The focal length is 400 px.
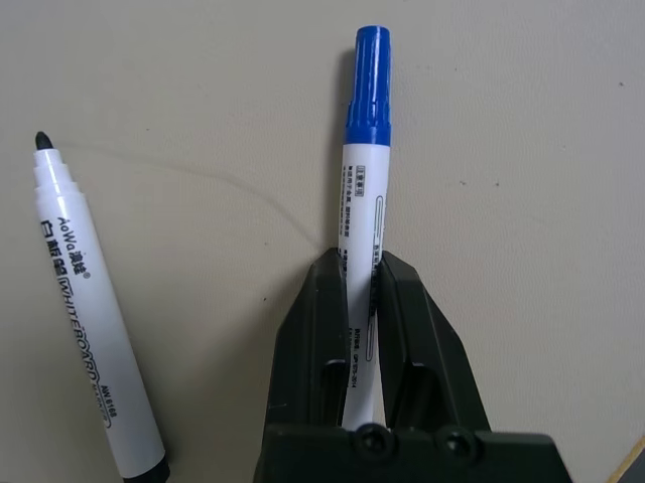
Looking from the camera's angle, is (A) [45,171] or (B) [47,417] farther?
(B) [47,417]

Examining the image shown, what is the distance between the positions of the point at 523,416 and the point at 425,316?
7.8cm

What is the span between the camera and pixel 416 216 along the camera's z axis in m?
0.132

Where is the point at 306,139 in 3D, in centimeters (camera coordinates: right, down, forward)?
(-0.5, -3.4, 13.0)

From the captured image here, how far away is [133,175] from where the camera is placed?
0.436 ft

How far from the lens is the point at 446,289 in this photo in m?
0.135

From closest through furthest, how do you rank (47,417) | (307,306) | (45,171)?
(307,306)
(45,171)
(47,417)

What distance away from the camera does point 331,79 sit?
12.7 cm

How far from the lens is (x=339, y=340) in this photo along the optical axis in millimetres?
87

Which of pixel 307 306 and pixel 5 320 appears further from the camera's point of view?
pixel 5 320

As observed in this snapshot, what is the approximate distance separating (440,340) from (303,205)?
6.4cm

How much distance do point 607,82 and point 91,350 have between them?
0.184 meters

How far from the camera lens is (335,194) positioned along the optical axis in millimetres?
132

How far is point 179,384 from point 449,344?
9.9 cm

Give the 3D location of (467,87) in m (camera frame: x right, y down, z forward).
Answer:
(0.046, -0.050, 0.126)

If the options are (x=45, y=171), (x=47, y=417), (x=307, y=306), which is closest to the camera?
(x=307, y=306)

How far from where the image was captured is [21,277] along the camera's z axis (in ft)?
0.454

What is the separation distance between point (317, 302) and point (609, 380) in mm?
113

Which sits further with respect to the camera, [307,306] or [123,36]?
[123,36]

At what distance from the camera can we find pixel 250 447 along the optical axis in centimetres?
14.4

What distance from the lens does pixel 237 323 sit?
13.8 centimetres

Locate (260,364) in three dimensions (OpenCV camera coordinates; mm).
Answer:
(-22, 42, 140)

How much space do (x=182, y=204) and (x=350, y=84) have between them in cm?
6.8
